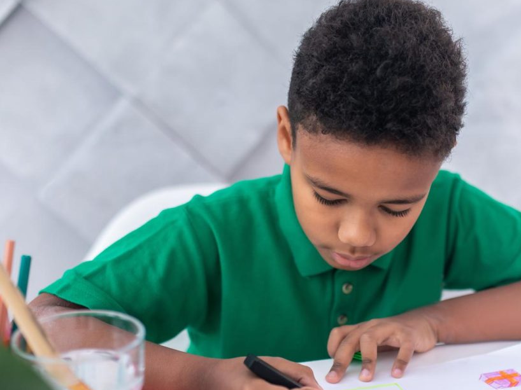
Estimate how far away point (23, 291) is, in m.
0.452
